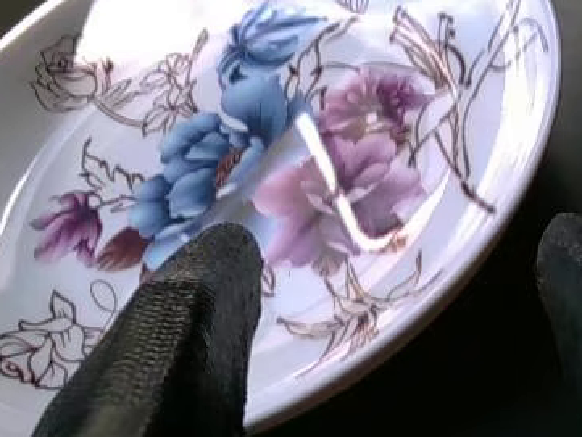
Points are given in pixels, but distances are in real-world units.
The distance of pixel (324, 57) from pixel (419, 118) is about 5.0 cm.
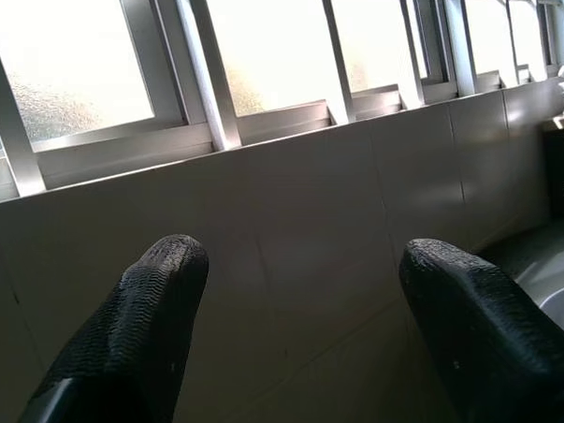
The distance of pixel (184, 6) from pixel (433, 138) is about 36.5 cm.
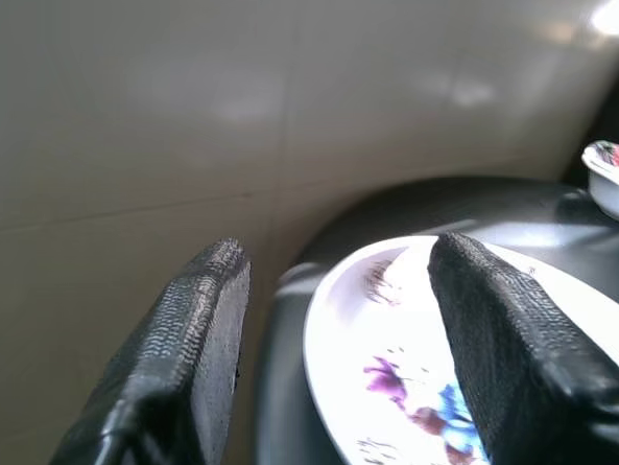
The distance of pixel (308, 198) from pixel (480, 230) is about 16.3 cm.
